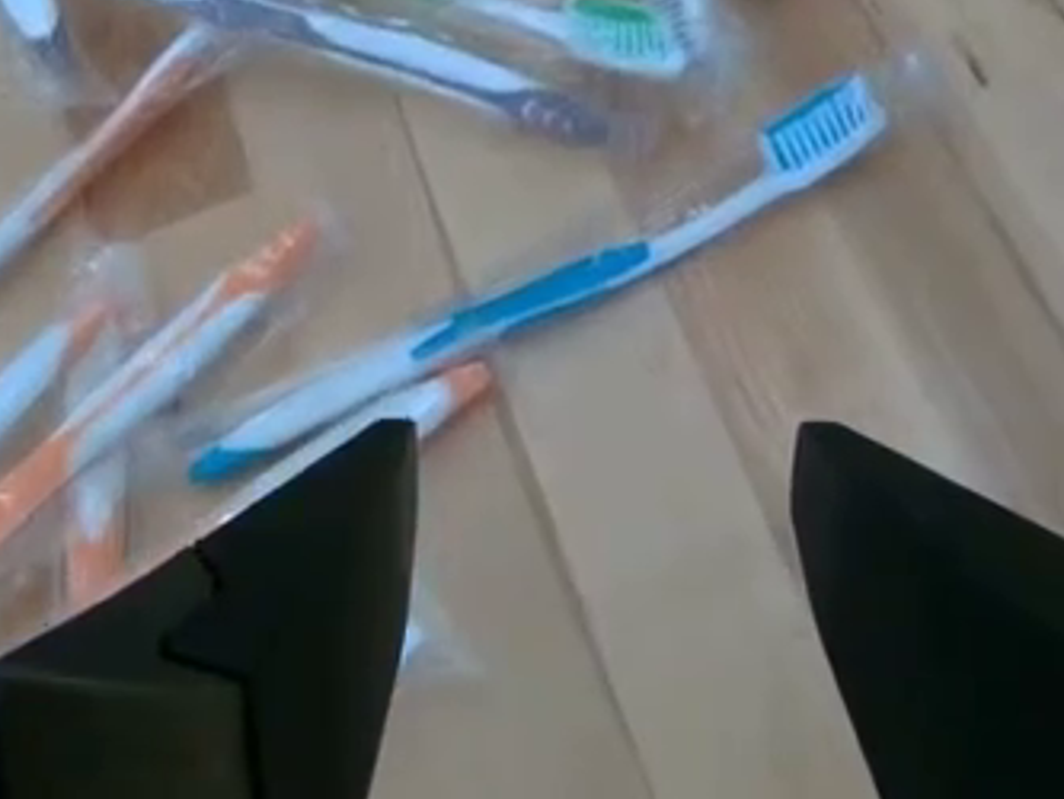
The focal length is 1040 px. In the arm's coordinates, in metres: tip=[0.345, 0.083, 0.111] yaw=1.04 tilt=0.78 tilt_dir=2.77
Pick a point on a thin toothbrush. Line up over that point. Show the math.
Thin toothbrush: at (605, 27)
Where the gripper would land: (650, 596)
Error right in the image: about -0.003 m
Error up in the image: about 0.129 m
Image right, in the arm's axes = (cos(yaw), sin(yaw)) = (cos(1.04), sin(1.04)) = (0.506, 0.862)
Image up, in the arm's axes = (-sin(yaw), cos(yaw)) = (-0.862, 0.506)
Move = error right * image right + error up * image up = -0.003 * (0.506, 0.862) + 0.129 * (-0.862, 0.506) = (-0.113, 0.063) m
Target = tip + move = (0.345, 0.083) + (-0.113, 0.063) = (0.232, 0.146) m
Length of the move = sqrt((-0.113)^2 + 0.063^2) = 0.129 m
Lined up before moving (within 0.02 m)? 0.129 >= 0.02, so no
